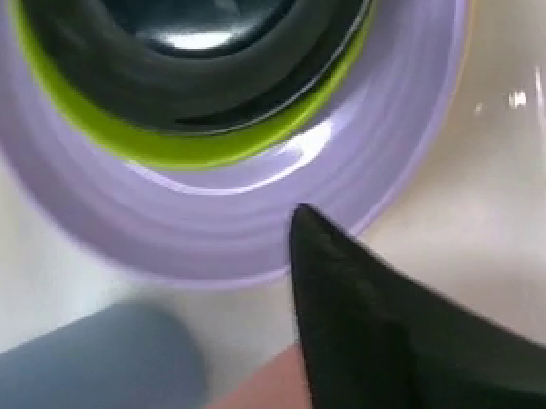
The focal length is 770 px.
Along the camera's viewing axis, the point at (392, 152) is 25.7 cm out.
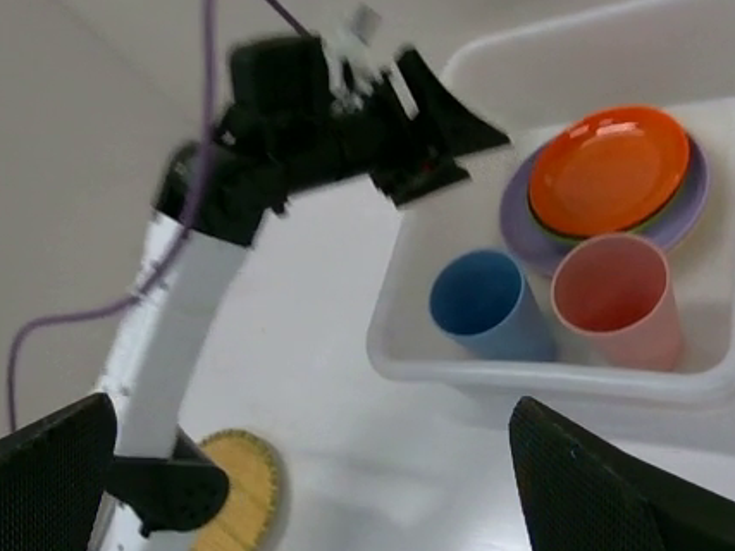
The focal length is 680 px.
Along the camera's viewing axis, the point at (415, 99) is 57.9 cm out.
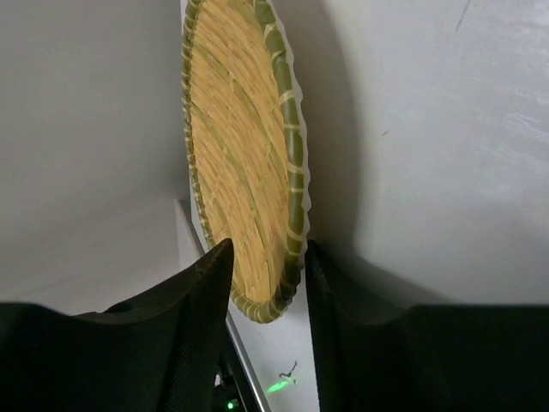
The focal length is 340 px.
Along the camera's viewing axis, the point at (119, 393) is 5.3 cm out.
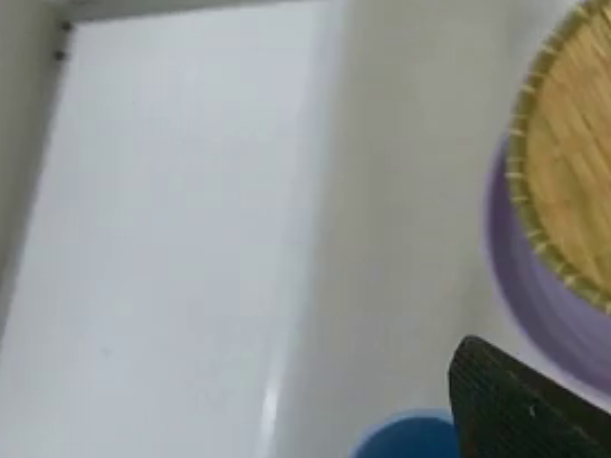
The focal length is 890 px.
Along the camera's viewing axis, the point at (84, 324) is 70.0 cm out.
